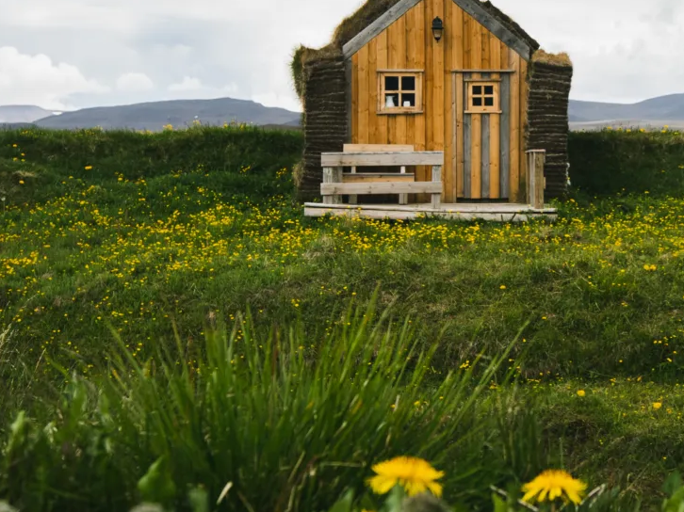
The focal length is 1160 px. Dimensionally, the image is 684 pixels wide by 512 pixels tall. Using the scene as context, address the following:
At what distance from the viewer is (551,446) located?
413cm

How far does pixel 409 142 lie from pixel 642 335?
30.2 feet

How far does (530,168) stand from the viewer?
19179 mm

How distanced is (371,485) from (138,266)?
12357mm

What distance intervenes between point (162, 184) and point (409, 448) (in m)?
17.5

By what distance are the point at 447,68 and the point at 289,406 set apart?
17.4 metres

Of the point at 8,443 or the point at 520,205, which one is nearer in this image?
the point at 8,443

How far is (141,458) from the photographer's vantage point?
265 cm

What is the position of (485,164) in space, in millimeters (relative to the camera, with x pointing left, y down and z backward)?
(-2442, -1552, -19758)

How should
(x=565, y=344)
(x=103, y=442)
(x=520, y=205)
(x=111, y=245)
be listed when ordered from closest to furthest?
(x=103, y=442) < (x=565, y=344) < (x=111, y=245) < (x=520, y=205)

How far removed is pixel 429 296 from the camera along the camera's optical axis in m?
12.2

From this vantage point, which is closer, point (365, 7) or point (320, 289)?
point (320, 289)

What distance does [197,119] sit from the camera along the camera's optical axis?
2444 cm

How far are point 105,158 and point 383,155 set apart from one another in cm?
546

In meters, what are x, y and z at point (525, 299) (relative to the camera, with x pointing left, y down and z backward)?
(-1.90, 0.45, -11.93)

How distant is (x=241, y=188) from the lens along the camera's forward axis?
20.3m

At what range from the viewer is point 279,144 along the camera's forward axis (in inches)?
863

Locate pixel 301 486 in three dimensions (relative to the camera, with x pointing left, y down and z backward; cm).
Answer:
(9, 51, -258)

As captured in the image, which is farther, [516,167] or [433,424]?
[516,167]

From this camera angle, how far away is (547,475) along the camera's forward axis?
6.98ft

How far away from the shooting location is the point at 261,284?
42.0 ft

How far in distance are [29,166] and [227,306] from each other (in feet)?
30.8

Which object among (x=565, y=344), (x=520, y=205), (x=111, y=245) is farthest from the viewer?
(x=520, y=205)
